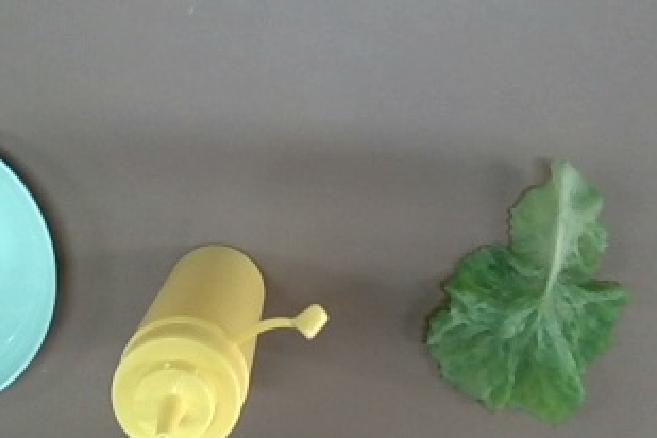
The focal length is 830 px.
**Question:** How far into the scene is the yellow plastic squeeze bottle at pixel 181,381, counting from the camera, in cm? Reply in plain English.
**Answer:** Looking through the camera, the yellow plastic squeeze bottle at pixel 181,381 is about 36.1 cm away.

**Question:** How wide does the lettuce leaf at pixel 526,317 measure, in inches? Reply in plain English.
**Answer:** The width across the lettuce leaf at pixel 526,317 works out to 4.1 in.

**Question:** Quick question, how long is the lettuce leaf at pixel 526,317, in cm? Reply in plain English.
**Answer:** The length of the lettuce leaf at pixel 526,317 is about 15.8 cm.

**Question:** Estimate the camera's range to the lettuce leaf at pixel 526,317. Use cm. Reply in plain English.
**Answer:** The distance from the camera to the lettuce leaf at pixel 526,317 is 52.3 cm.

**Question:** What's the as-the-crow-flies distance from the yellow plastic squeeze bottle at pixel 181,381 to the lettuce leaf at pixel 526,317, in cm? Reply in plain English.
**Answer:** The lettuce leaf at pixel 526,317 lies at a distance from the yellow plastic squeeze bottle at pixel 181,381 of about 25.6 cm.

